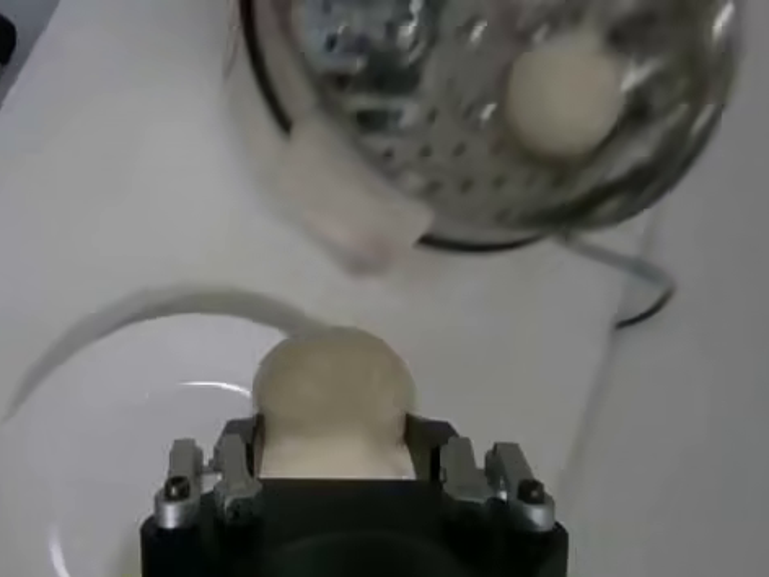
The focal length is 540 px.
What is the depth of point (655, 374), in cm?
54.2
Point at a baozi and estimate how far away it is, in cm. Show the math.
Position in the image: (566, 92)
Opposite edges: (540, 46), (592, 149)
Apparent size = √((592 − 540)² + (149 − 46)²) = 115 px
Physical size ≈ 7.4 cm
Depth = focal length × physical size / apparent size = 540 × 7.4 / 115 = 34.7 cm
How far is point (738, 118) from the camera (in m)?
0.53
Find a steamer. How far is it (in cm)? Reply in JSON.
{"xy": [435, 114], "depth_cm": 33.9}
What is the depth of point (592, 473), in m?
0.53
